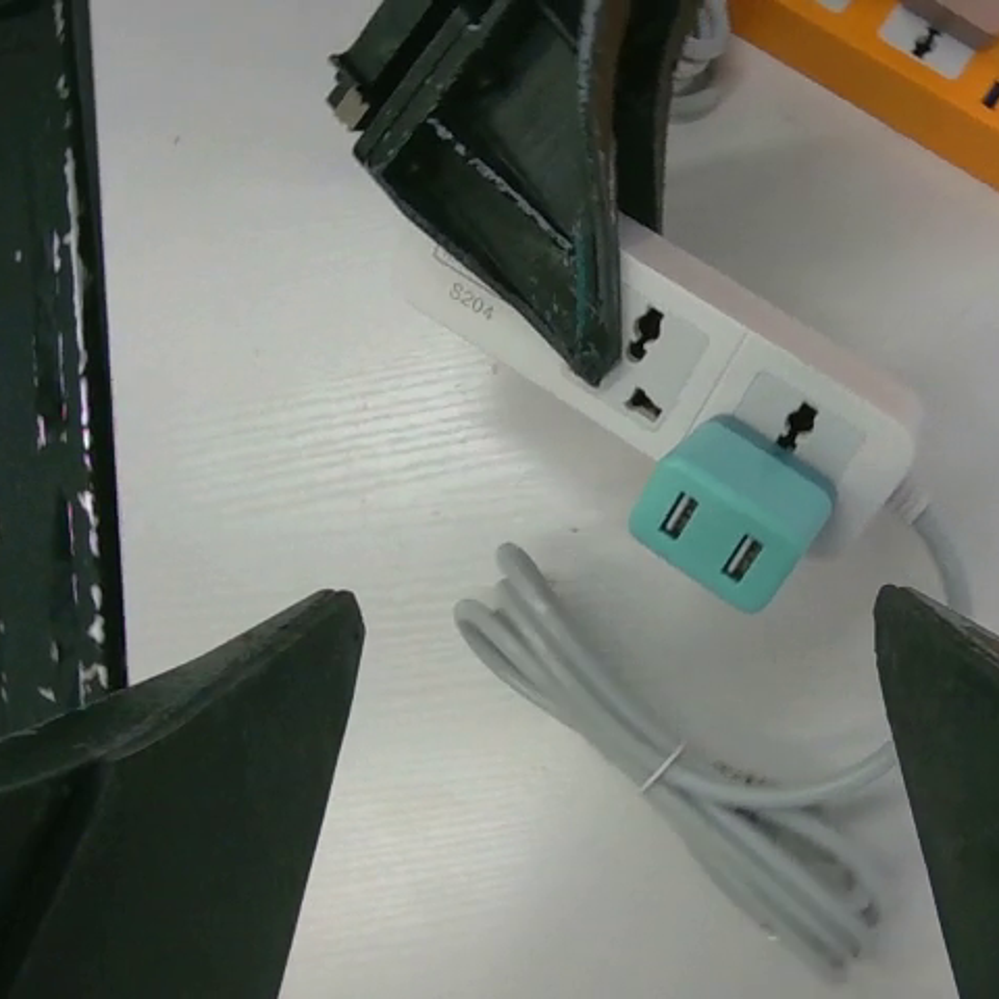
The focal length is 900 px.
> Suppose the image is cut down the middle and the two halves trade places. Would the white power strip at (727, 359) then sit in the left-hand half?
Yes.
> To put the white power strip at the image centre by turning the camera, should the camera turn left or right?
Right.
